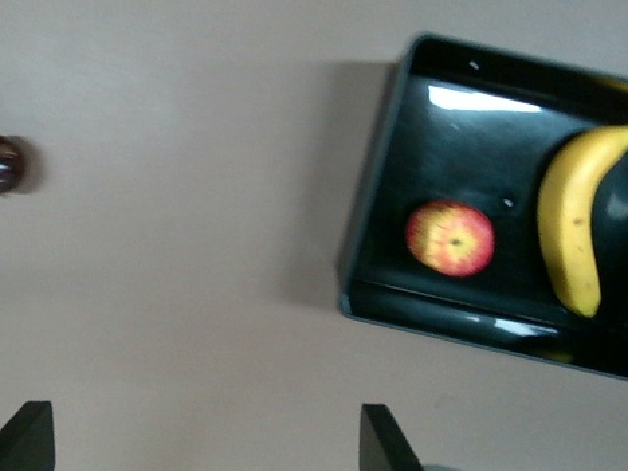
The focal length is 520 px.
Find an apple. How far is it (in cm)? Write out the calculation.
Location: (448, 239)
Edges: (450, 201), (450, 275)
Size in the image = 275 - 201 = 74 px
True size ~ 6.8 cm
Distance = focal length * true size / size in the image = 520 * 6.8 / 74 = 47.8 cm
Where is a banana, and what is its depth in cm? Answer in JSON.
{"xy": [572, 222], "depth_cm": 48.2}
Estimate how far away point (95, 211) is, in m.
0.550
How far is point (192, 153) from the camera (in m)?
0.531
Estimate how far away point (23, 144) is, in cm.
54.0
